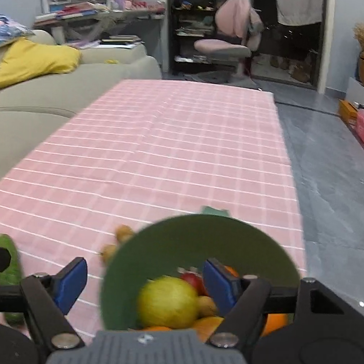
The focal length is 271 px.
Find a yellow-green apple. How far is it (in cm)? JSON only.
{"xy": [168, 302], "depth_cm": 24.3}
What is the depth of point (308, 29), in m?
2.362
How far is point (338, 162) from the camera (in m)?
1.266
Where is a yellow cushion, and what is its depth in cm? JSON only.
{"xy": [38, 60], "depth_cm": 118.5}
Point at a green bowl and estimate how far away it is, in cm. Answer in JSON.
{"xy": [186, 224], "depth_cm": 30.9}
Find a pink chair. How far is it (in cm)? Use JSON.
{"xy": [229, 46], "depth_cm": 182.7}
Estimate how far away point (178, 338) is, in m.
0.054
